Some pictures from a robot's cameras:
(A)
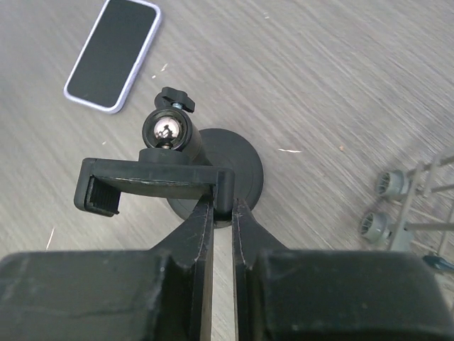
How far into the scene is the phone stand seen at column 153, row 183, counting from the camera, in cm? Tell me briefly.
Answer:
Maybe 13.4 centimetres.
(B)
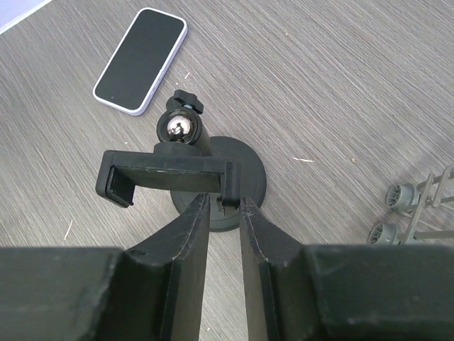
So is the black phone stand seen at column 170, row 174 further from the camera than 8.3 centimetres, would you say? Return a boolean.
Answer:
True
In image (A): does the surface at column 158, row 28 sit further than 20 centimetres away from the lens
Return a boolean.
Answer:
True
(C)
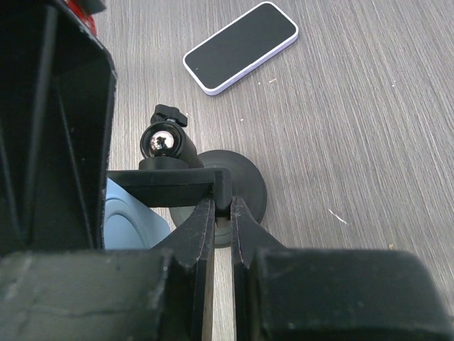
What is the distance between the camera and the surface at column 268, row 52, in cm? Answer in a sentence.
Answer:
It's roughly 35.8 centimetres from the lens.
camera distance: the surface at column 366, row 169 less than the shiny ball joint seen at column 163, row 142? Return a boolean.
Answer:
False
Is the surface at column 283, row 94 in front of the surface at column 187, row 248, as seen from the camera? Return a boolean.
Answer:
False
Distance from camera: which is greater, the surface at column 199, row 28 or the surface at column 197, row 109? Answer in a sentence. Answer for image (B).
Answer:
The surface at column 199, row 28 is further away.
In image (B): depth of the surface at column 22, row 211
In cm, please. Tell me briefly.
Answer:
Roughly 34.2 centimetres from the viewpoint.
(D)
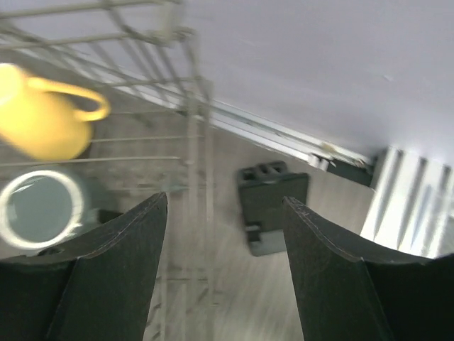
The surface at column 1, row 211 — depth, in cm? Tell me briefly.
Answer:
Close to 24.8 centimetres.
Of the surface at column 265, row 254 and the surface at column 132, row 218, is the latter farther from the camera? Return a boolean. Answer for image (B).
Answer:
True
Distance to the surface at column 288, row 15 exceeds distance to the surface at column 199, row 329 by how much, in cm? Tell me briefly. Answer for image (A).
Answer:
27.1 centimetres farther.
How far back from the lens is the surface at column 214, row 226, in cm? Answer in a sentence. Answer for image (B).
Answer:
I'd estimate 30.6 centimetres.
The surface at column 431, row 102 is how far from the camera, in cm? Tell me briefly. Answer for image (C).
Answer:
Somewhere near 31.8 centimetres.
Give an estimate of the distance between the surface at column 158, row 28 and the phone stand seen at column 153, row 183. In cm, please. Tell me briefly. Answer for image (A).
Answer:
roughly 29.6 centimetres
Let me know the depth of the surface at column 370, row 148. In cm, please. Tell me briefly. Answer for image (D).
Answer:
39.3 centimetres or so.
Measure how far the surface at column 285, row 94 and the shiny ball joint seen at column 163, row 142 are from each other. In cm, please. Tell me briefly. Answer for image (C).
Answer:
Best guess: 24.1 centimetres.
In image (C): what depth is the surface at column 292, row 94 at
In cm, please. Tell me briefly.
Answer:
About 34.7 centimetres.
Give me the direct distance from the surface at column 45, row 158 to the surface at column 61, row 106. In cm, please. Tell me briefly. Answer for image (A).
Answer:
6.8 centimetres
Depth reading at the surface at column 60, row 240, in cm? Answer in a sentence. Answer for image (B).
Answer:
The surface at column 60, row 240 sits about 32.9 centimetres away.
